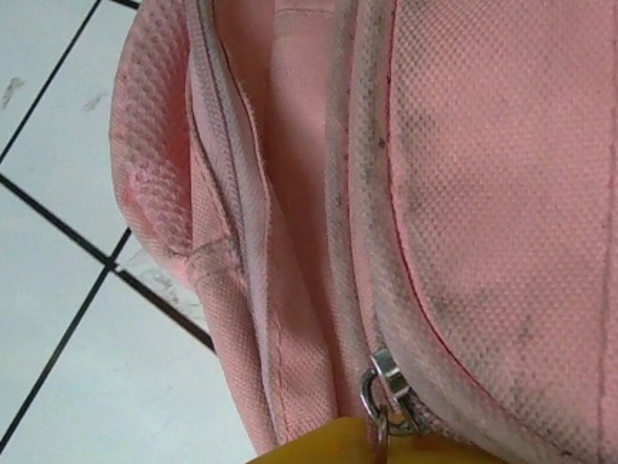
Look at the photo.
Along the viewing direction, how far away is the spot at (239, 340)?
14.1cm
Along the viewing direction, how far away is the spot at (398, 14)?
9.4cm
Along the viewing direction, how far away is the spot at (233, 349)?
14.2cm
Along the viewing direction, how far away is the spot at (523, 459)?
6.9cm
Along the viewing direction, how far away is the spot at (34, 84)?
28.5cm
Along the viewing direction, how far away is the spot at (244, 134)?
12.6cm
